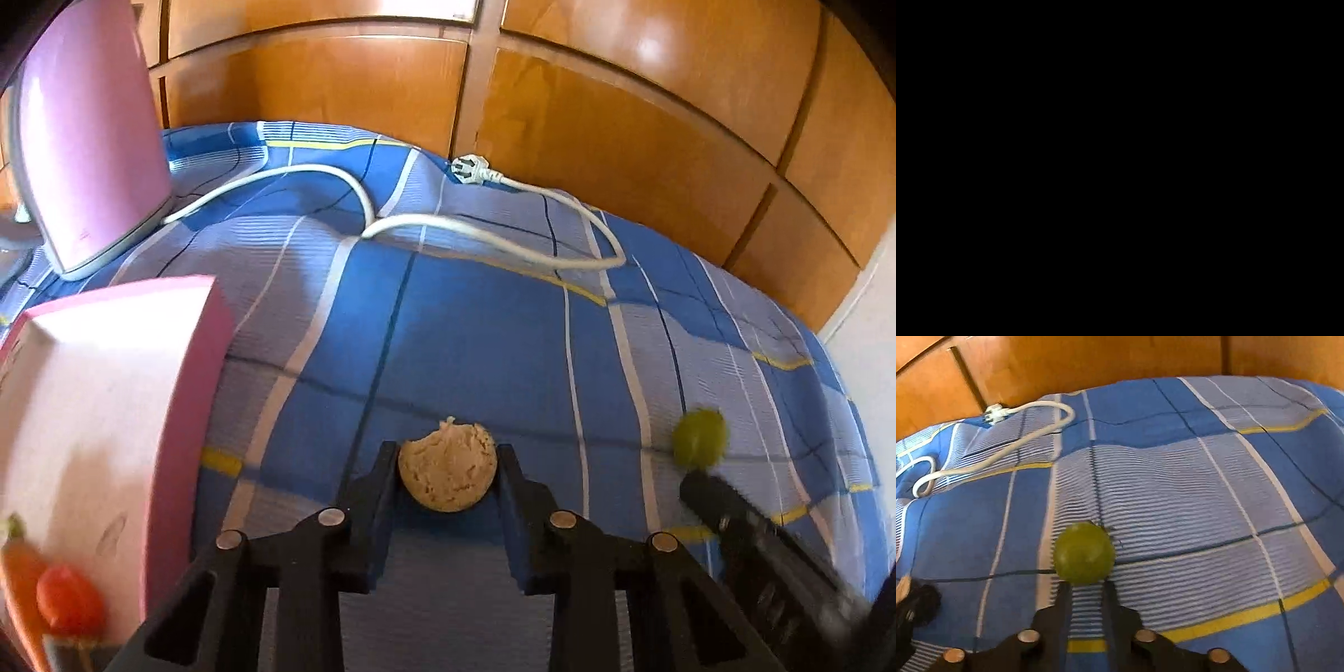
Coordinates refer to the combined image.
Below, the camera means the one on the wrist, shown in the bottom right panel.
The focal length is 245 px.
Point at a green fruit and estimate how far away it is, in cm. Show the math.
Pixel: (1084, 552)
Endpoints: (1082, 521), (1086, 584)
Span in the image = √((1086 − 1082)² + (584 − 521)²) = 63 px
True span ≈ 3.3 cm
Depth = focal length × true span / span in the image = 245 × 3.3 / 63 = 12.8 cm
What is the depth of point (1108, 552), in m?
0.124
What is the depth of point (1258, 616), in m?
0.094
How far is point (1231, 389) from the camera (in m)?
0.238
